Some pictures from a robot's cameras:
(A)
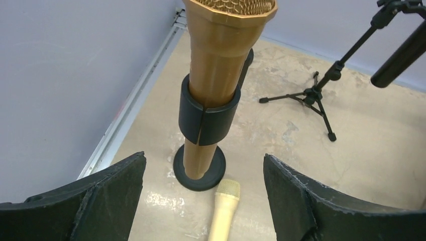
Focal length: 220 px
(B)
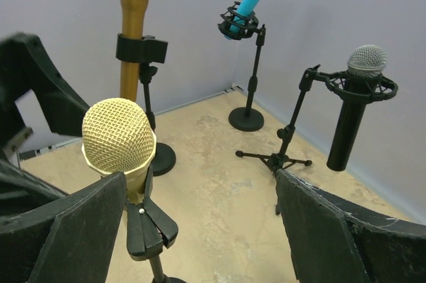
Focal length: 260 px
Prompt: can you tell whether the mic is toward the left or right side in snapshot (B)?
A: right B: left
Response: B

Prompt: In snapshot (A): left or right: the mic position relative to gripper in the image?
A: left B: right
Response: B

